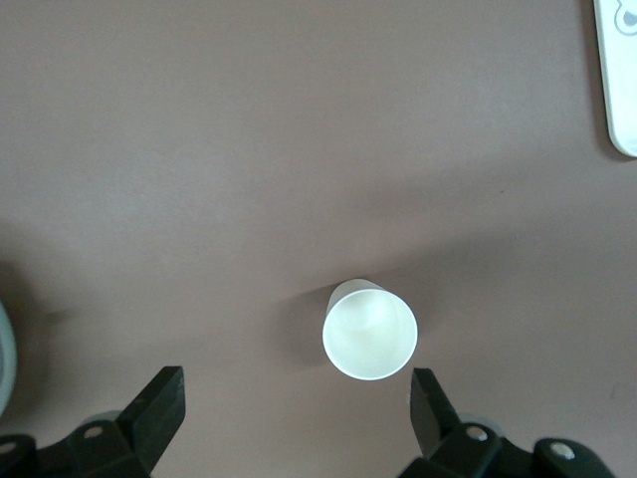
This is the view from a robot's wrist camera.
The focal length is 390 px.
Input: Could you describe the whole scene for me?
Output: The camera looks down on a plain greyish-beige surface, with a white cup standing near the middle and casting soft shadows. Two black gripper fingers reach in from the bottom edge. Parts of two other pale objects show at the edges, a rounded one on the left and one with a rounded corner at the top right.
Input: Based on this photo, what's the distance between the surface at <562, 334> and the cup at <369, 331> (centimetres)? Digits only.
Output: 20.8
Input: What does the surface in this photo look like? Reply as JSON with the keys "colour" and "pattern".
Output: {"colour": "greyish beige", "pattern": "plain"}
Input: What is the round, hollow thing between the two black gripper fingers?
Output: It is a plain white cup, seen from above with its open top showing.
